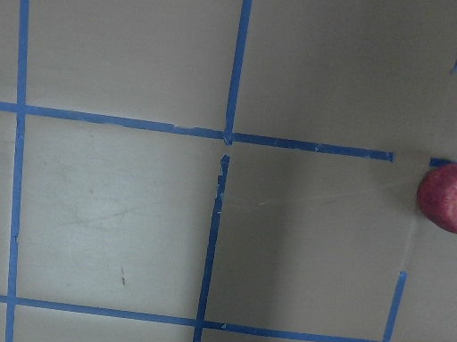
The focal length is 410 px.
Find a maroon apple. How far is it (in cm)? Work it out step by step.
Position in the image: (437, 186)
Endpoints: (436, 168), (436, 224)
Size in the image = 224 − 168 = 56 px
Real size ≈ 6.3 cm
Distance from the camera = focal length × real size / size in the image = 410 × 6.3 / 56 = 46.1 cm
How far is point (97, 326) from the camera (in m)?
0.532
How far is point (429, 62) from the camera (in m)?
0.457
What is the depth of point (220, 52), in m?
0.458
